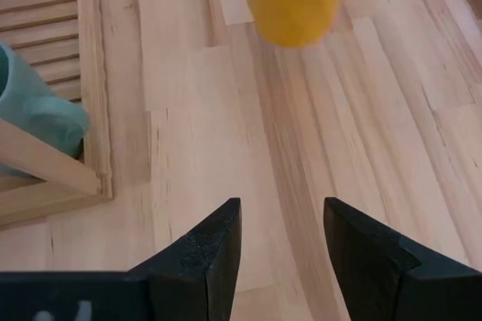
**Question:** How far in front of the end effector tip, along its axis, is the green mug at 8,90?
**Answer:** 3.6 inches from the fingertips.

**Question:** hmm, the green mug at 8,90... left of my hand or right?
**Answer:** Confirmed: left.

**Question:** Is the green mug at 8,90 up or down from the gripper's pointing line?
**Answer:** Shift up.

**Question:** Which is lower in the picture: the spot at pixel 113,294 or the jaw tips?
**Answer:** In the picture, the spot at pixel 113,294 appears lower than the jaw tips.

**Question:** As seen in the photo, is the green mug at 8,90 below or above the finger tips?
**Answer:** The green mug at 8,90 appears above the finger tips in the photo.

